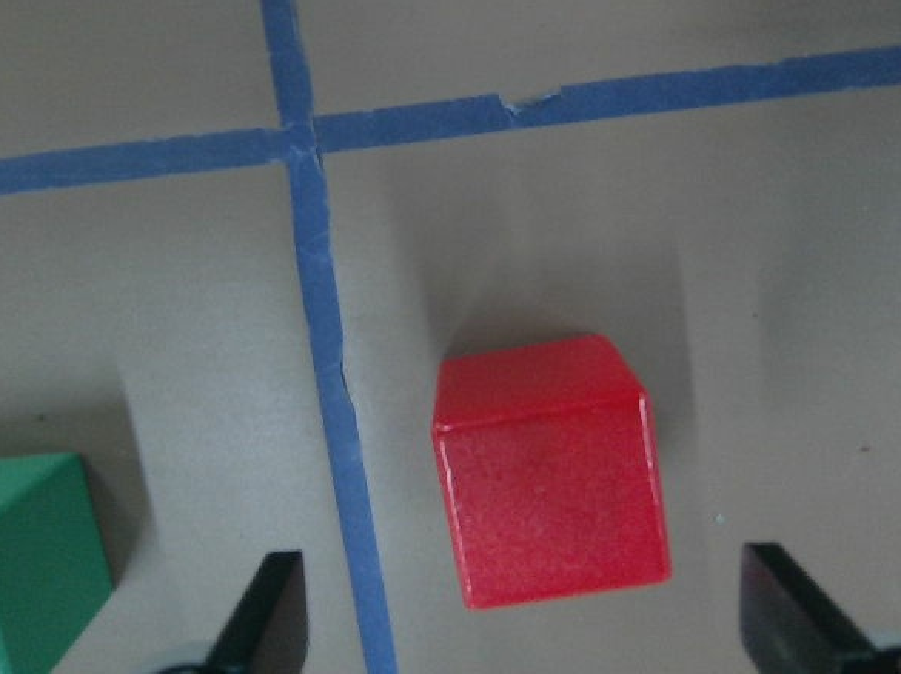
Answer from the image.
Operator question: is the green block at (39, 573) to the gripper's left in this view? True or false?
True
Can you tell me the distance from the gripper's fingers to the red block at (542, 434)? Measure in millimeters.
~29 mm
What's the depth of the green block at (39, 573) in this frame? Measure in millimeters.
~189 mm
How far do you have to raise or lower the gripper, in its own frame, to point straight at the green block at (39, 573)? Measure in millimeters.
Down 17 mm
